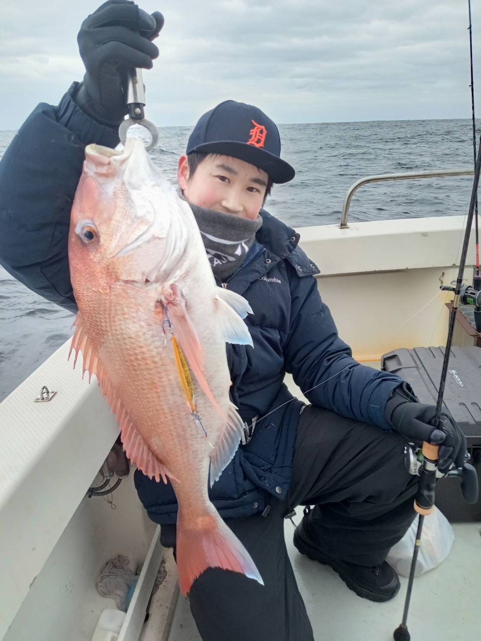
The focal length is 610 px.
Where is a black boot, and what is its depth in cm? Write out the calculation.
Pixel: (350, 572)
Opposite edges: (293, 537), (396, 593)
Size in pixels = √((396 - 293)² + (593 - 537)²) = 117 px
Real size ≈ 26.1 cm
Depth = focal length · real size / size in pixels = 610 · 26.1 / 117 = 136.1 cm
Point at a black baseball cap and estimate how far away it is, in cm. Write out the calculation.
Pixel: (242, 138)
Opposite edges: (201, 118), (294, 172)
Size in pixels = √((294 - 201)² + (172 - 118)²) = 108 px
Real size ≈ 21.7 cm
Depth = focal length · real size / size in pixels = 610 · 21.7 / 108 = 122.6 cm
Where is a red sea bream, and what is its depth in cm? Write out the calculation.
Pixel: (158, 340)
Opposite edges: (110, 151), (216, 565)
Size in pixels = √((216 - 110)² + (565 - 151)²) = 427 px
Real size ≈ 68.1 cm
Depth = focal length · real size / size in pixels = 610 · 68.1 / 427 = 97.3 cm
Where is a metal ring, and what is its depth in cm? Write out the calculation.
Pixel: (142, 124)
Opposite edges: (120, 125), (158, 136)
Size in pixels = √((158 - 120)² + (136 - 125)²) = 40 px
Real size ≈ 6.2 cm
Depth = focal length · real size / size in pixels = 610 · 6.2 / 40 = 94.5 cm
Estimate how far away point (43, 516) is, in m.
1.005
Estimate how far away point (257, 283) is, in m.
1.281
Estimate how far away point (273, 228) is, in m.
1.330
